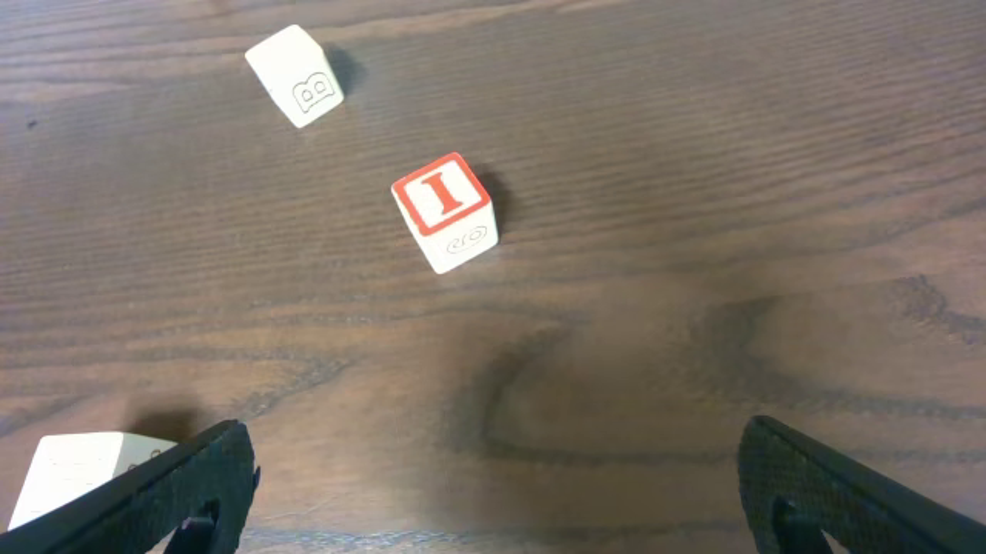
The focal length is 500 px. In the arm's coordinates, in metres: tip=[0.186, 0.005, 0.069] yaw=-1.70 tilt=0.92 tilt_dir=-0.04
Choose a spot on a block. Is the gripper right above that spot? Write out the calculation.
Block: at (439, 194)
Going straight down, the gripper lands at: (517, 493)
Error right in the picture ≈ -0.025 m
Error up in the picture ≈ 0.102 m
Picture right, in the arm's axes = (cos(yaw), sin(yaw)) = (cos(-1.70), sin(-1.70)) = (-0.129, -0.992)
Picture up, in the arm's axes = (-sin(yaw), cos(yaw)) = (0.992, -0.129)
Move = error right × picture right + error up × picture up = -0.025 × (-0.129, -0.992) + 0.102 × (0.992, -0.129) = (0.104, 0.012) m
Target = tip + move = (0.186, 0.005) + (0.104, 0.012) = (0.290, 0.017) m
Length of the move = √(0.104² + 0.012²) = 0.105 m
Lined up (within 0.02 m)? 0.105 ≥ 0.02, so no
